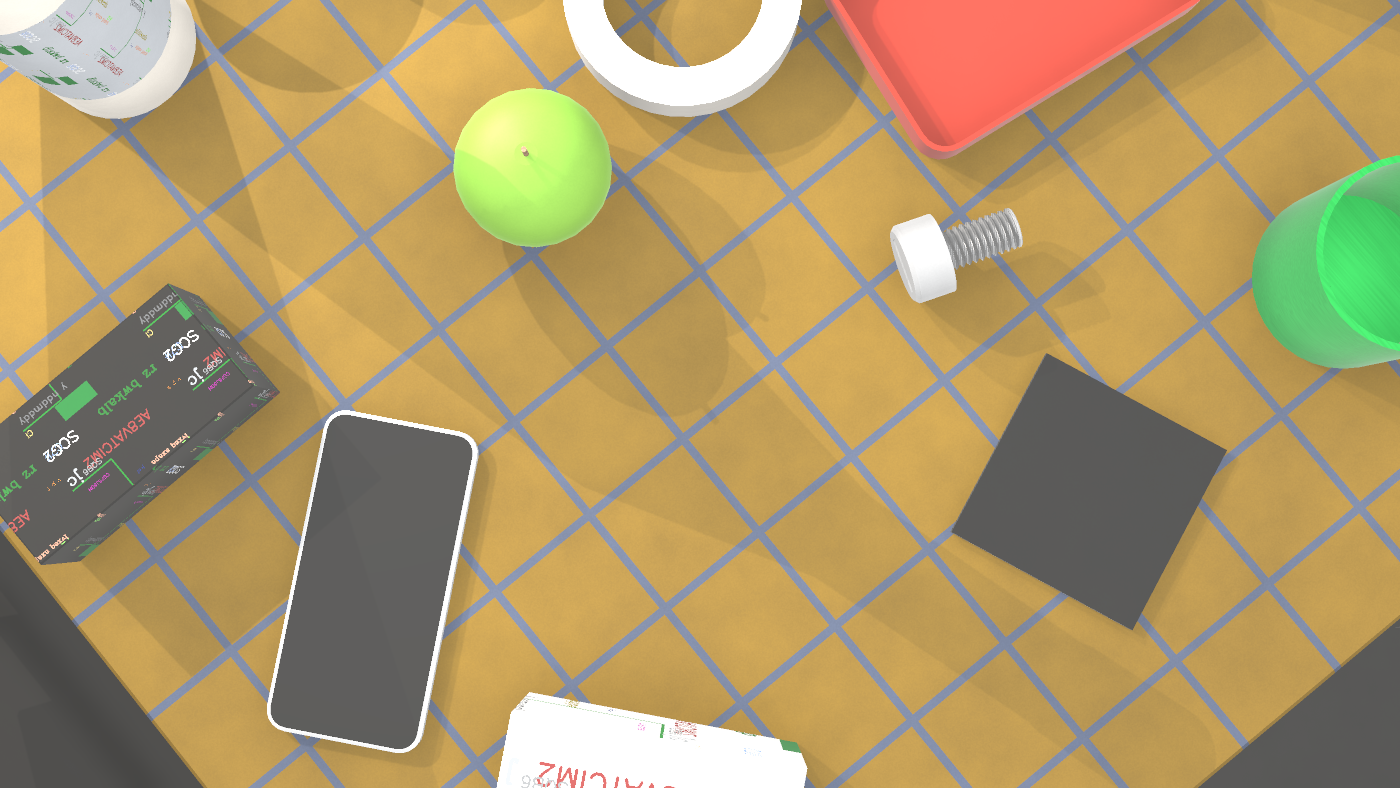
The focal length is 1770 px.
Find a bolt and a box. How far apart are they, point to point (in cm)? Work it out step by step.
Bolt: at (948, 250), depth: about 80.1 cm
Box: at (124, 425), depth: about 78.4 cm
Offset in the image plane: about 37.6 cm
Depth offset = 80.1 - 78.4 = 1.7 cm
Total distance = sqrt(offset in the image plane^2 + depth offset^2) = sqrt(37.6^2 + 1.7^2) = 37.6 cm
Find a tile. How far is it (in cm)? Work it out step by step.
Location: (1088, 491)
Opposite edges: (998, 442), (1179, 540)
Span in the image = sqrt((1179 - 998)^2 + (540 - 442)^2) = 206 px
Real span: about 9.6 cm
Distance from the camera = focal length * real span / span in the image = 1770 * 9.6 / 206 = 82.5 cm
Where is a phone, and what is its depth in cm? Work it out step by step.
Location: (373, 582)
Opposite edges: (340, 741), (404, 421)
Span in the image = sqrt((404 - 340)^2 + (741 - 421)^2) = 326 px
Real span: about 15.1 cm
Distance from the camera = focal length * real span / span in the image = 1770 * 15.1 / 326 = 82.0 cm
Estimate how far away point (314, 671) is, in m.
0.82
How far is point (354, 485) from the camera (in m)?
0.82
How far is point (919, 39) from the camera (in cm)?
84.3
